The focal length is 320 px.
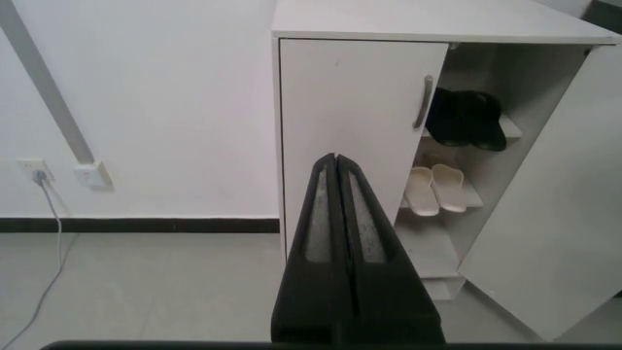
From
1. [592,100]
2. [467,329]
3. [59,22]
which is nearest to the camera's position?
[592,100]

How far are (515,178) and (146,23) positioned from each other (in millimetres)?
839

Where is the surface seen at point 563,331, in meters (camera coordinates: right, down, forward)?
(0.552, 0.329, 0.690)

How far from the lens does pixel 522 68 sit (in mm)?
649

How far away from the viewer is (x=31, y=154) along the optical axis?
90.1 centimetres

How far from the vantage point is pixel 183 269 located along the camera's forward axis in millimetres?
1014

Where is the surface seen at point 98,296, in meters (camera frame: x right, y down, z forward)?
(-0.628, 0.347, 0.948)

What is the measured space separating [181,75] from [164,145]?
22.0 centimetres

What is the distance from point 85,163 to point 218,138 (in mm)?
394

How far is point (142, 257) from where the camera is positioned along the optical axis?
1043 millimetres

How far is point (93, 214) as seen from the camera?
1055 mm

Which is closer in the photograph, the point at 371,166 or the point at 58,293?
the point at 371,166

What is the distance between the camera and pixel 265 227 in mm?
1103

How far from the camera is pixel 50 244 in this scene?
107.5 cm

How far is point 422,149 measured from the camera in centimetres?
89.7

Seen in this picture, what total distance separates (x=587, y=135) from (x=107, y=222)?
128.3 cm

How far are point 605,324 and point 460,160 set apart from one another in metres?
0.654

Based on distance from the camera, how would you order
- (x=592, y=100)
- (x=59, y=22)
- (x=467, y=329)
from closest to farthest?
(x=592, y=100), (x=59, y=22), (x=467, y=329)

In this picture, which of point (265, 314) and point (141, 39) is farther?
point (265, 314)

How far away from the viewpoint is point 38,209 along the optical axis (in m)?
1.044

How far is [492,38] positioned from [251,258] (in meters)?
0.880

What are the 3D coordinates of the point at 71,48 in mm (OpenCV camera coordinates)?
(-532, -294, 711)

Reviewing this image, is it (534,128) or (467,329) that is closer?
(534,128)
